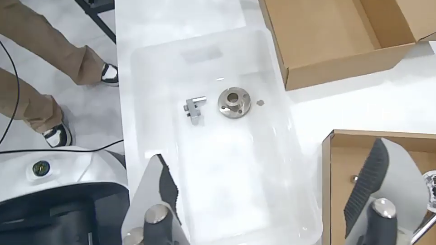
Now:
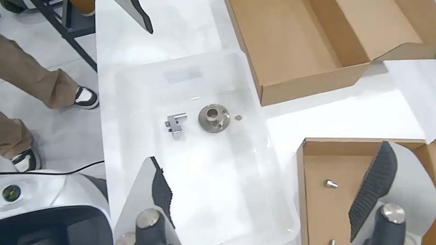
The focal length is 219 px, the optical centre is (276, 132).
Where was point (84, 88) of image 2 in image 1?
[110, 66]
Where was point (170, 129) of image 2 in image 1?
[189, 114]
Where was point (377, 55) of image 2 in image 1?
[424, 35]
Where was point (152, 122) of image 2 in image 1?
[171, 105]
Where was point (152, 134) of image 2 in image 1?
[171, 118]
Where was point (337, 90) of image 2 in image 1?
[372, 75]
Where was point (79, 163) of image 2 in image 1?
[107, 140]
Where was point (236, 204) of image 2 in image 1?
[256, 196]
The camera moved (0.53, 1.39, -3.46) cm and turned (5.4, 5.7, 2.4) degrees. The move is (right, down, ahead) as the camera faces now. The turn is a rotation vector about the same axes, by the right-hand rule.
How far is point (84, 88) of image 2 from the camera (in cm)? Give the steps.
In image 1: (110, 66)
Lens distortion: too large to triangulate
Depth ≈ 93.1 cm
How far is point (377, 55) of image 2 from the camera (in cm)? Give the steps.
In image 1: (424, 35)
Lens distortion: too large to triangulate
Depth ≈ 41.2 cm
